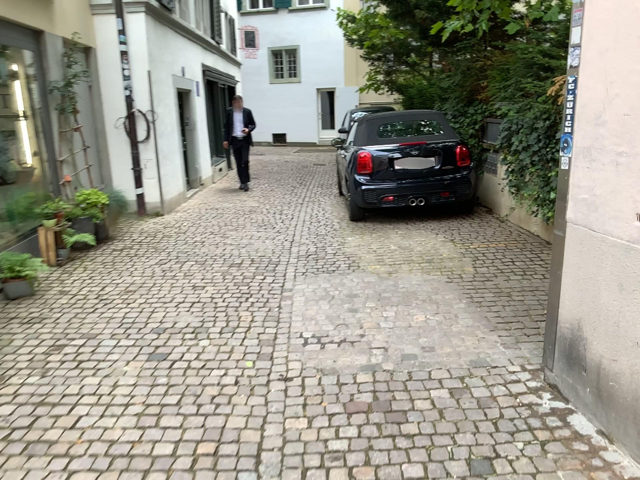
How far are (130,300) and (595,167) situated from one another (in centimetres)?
344

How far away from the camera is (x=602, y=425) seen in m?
2.34

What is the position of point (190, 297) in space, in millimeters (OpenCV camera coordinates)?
(-1014, 466, 4320)

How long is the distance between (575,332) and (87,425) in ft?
7.80

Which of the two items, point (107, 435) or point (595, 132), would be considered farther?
point (107, 435)

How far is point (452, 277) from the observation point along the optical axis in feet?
15.0

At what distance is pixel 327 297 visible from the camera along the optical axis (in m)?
4.23

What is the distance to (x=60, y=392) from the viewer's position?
285cm

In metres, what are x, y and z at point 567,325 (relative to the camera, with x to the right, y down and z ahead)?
(1.23, 0.41, 2.58)

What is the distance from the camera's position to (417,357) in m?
3.15

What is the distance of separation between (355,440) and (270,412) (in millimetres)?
481

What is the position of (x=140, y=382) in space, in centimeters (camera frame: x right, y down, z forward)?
(-98, 80, 298)

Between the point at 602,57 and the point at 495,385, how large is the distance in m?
1.65

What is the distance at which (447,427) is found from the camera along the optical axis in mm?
2463

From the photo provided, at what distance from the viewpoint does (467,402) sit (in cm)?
265

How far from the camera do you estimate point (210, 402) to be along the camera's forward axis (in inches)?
109

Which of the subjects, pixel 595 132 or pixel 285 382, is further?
pixel 285 382

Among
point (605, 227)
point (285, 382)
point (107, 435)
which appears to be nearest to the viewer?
point (605, 227)

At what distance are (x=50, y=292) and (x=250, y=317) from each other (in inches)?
72.3

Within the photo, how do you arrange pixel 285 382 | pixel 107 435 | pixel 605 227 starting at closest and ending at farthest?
pixel 605 227 → pixel 107 435 → pixel 285 382

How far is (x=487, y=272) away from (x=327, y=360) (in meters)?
2.10

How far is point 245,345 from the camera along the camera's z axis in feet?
11.3
